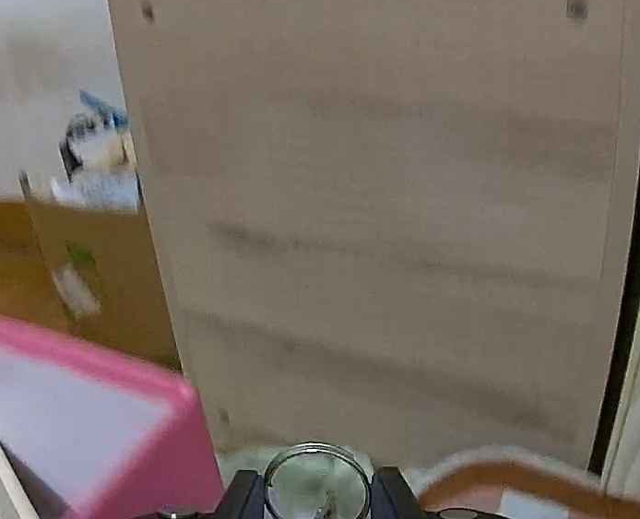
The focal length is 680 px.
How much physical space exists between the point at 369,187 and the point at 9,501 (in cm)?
37.7

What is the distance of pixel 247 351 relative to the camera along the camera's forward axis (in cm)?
68.5

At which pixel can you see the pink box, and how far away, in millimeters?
[46,353], 206 millimeters

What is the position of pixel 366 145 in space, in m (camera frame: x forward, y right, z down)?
(0.518, 0.036, -0.088)

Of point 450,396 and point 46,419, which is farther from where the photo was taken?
point 450,396

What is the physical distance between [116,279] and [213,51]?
1.384ft

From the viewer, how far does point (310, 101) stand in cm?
52.3

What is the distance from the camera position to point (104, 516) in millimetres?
141

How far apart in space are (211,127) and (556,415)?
0.382 metres

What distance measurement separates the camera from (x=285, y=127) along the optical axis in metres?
0.545

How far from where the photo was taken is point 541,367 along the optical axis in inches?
20.77

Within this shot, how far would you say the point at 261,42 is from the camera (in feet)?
1.702

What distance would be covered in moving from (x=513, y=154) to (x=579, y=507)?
0.306 metres

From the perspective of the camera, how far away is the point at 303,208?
573 mm

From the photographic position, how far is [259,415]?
28.43 inches

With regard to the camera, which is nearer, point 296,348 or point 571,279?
point 571,279

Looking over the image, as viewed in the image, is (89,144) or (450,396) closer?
(450,396)

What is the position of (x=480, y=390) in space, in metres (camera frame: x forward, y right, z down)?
(0.566, 0.138, 0.111)
